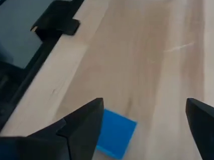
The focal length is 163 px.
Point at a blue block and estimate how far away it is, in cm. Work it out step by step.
Position in the image: (116, 134)
Endpoints: (105, 154), (121, 115)
Apparent span = sqrt((121 - 105)^2 + (154 - 115)^2) = 42 px
Actual span: about 3.1 cm
Depth = focal length * actual span / apparent span = 163 * 3.1 / 42 = 12.0 cm
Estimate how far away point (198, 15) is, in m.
0.22
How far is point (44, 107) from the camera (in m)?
0.16
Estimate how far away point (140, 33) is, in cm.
21.0
